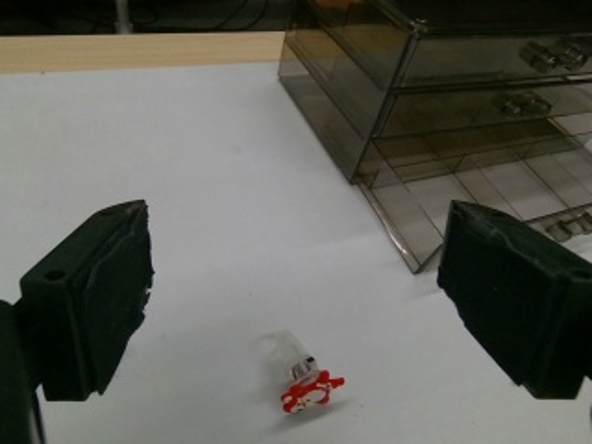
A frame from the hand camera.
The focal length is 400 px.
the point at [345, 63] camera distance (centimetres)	25.2
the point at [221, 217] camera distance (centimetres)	23.0
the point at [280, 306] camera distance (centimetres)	20.2
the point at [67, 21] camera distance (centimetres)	162.1
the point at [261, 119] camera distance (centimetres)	29.8
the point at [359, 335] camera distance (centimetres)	20.1
